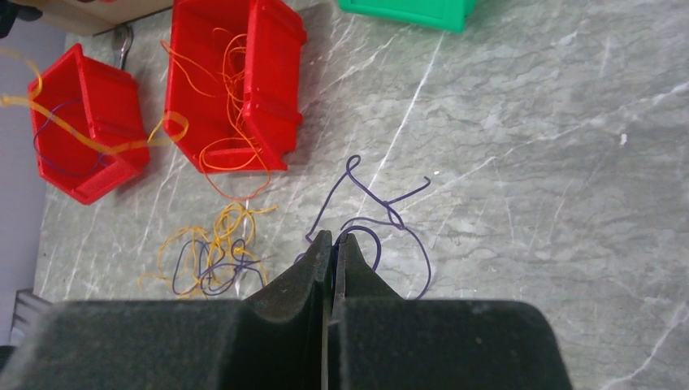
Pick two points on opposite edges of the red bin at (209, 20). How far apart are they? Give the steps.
Physical size ≈ 13.0 cm
Edges: (168, 82), (297, 89)
Apparent size = √((297 - 168)² + (89 - 82)²) = 129 px
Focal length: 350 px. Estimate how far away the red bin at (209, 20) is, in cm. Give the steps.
Depth = focal length · physical size / apparent size = 350 · 13.0 / 129 = 35.3 cm
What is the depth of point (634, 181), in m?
0.233
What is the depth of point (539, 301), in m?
0.254
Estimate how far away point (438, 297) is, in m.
0.290
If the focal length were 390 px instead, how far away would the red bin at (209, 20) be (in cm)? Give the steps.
Depth = focal length · physical size / apparent size = 390 · 13.0 / 129 = 39.3 cm
